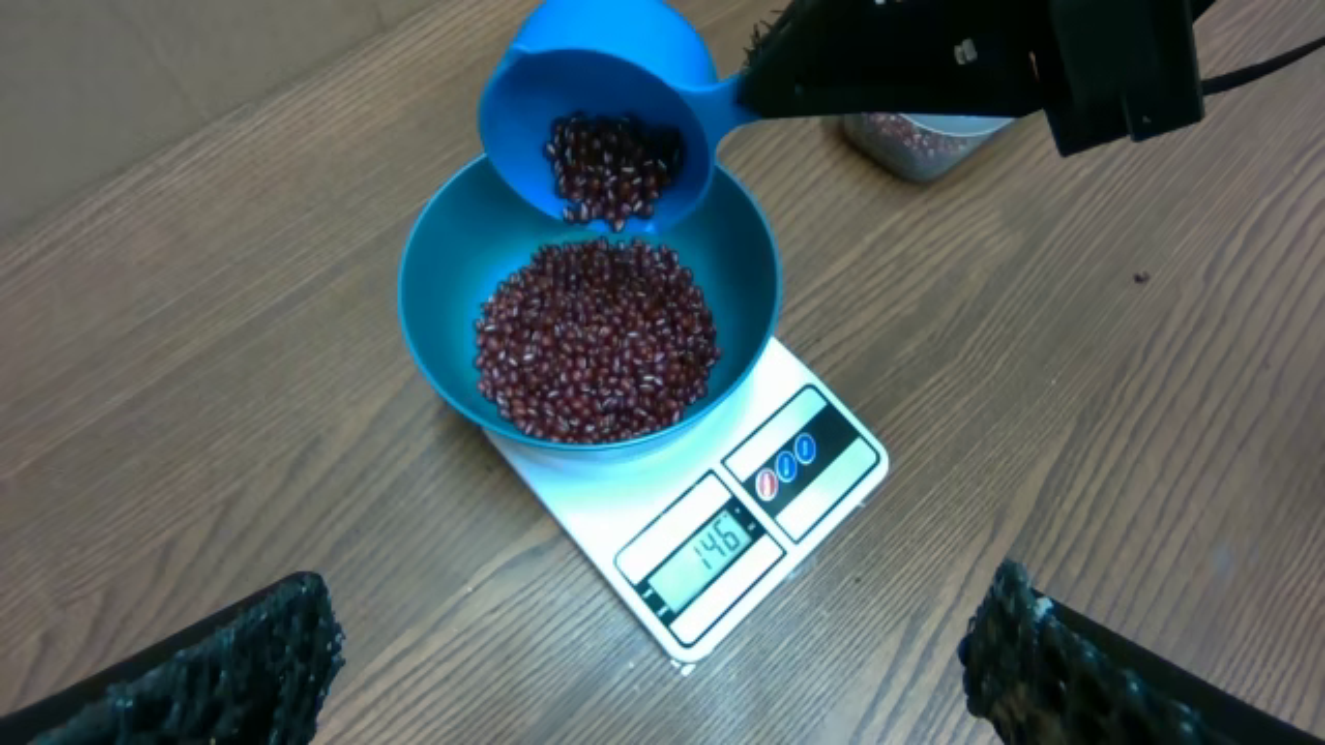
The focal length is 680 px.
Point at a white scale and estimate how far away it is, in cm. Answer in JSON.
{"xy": [696, 516], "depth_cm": 33.3}
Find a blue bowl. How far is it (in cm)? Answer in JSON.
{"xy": [481, 234], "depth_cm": 34.1}
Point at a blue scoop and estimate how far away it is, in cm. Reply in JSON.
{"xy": [605, 58], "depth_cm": 20.6}
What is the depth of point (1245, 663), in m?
0.328
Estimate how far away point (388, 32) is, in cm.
50.7
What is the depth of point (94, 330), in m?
0.391
